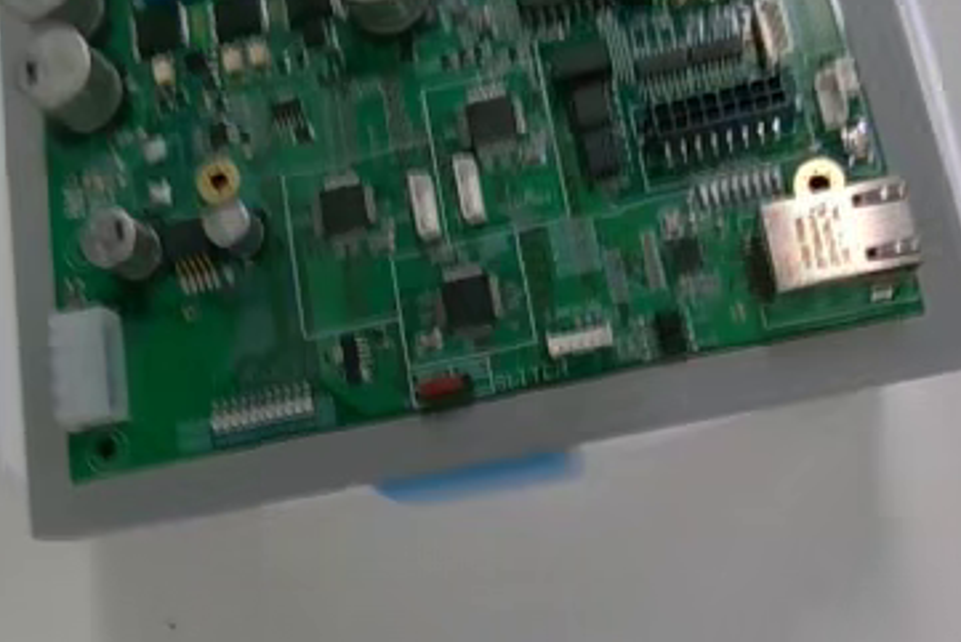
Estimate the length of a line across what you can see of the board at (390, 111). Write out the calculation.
Physical span ≈ 16.8 cm
Endpoints: (52, 194), (833, 3)
Apparent span = √((833 - 52)² + (194 - 3)²) = 804 px
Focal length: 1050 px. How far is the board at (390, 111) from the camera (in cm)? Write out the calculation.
Depth = focal length · physical span / apparent span = 1050 · 16.8 / 804 = 21.9 cm
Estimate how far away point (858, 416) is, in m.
0.325
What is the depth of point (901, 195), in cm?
18.2
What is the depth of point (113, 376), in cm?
21.7
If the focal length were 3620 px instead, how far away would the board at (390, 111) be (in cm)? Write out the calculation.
Depth = focal length · physical span / apparent span = 3620 · 16.8 / 804 = 75.6 cm
